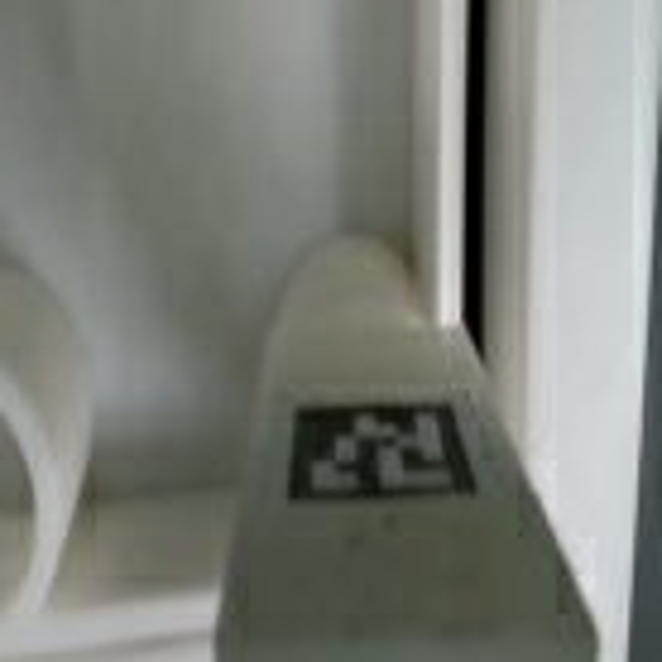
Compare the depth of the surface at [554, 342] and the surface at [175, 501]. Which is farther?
The surface at [175, 501]

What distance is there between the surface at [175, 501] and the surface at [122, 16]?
Approximately 0.055 meters

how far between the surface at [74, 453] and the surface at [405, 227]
Approximately 0.068 meters

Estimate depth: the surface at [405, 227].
Approximately 0.153 meters

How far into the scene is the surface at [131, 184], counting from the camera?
Approximately 0.148 meters

